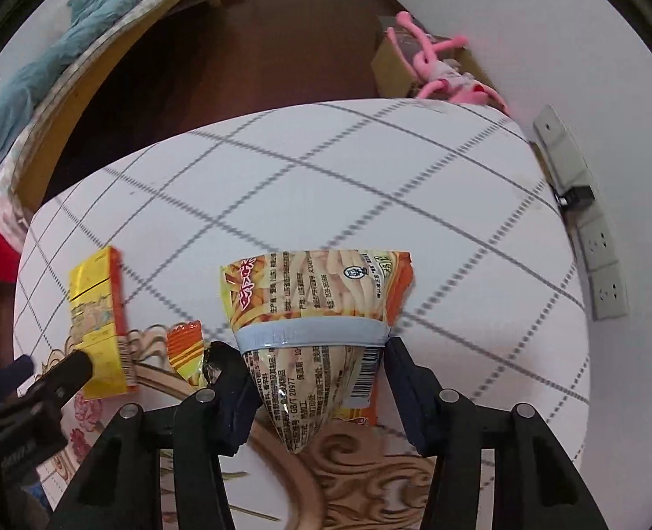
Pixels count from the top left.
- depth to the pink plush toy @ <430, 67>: 523 mm.
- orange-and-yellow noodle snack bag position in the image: <315, 309>
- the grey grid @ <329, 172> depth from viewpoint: 158 mm.
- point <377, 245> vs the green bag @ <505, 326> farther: Not visible.
